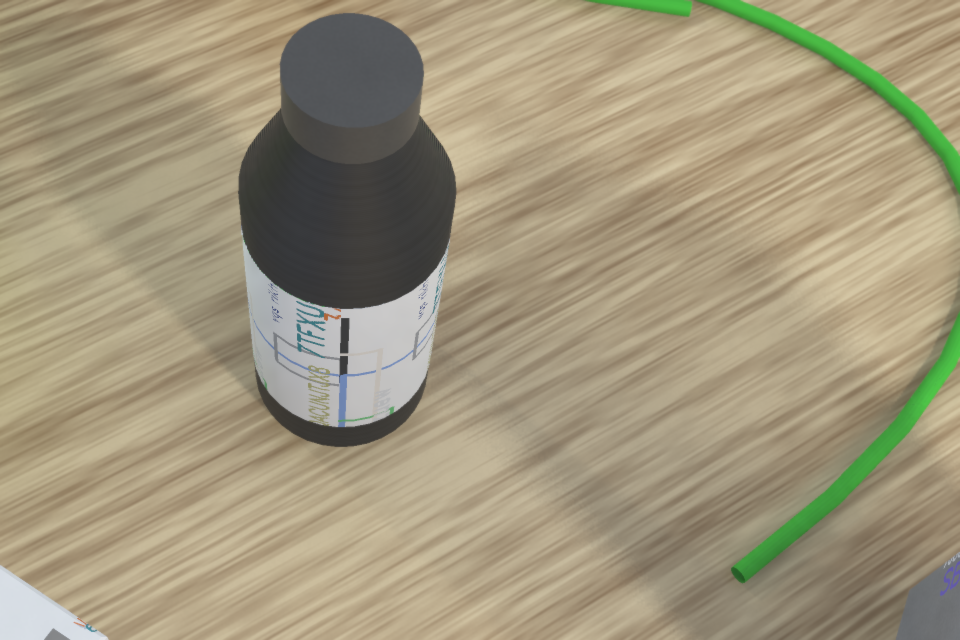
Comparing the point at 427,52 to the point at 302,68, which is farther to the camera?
the point at 427,52

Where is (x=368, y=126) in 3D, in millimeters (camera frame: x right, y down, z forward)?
(-23, -39, 275)

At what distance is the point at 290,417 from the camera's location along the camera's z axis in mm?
386

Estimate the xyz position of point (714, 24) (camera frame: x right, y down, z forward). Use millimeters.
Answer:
(84, -106, 486)

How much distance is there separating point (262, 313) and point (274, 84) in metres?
0.136

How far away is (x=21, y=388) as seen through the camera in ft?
1.290

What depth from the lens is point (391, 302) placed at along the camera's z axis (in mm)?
323

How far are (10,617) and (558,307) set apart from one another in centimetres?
19.6

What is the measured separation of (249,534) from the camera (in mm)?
380

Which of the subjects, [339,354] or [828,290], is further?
[828,290]

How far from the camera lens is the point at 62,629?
0.290m

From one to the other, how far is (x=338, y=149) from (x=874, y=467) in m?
0.209

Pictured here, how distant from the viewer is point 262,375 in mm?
380

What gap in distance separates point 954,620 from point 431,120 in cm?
22.7

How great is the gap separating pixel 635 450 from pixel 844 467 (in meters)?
0.064

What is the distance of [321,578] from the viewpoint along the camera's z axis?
1.234 feet

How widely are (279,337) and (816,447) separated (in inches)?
6.73

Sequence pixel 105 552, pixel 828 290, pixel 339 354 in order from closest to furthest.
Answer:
1. pixel 339 354
2. pixel 105 552
3. pixel 828 290

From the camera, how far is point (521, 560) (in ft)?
1.262

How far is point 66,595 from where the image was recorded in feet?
1.202

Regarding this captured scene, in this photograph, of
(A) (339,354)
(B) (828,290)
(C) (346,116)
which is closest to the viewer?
(C) (346,116)

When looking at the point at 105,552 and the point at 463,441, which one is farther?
the point at 463,441

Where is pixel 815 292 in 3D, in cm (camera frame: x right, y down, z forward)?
(10.9, -0.9, 43.7)
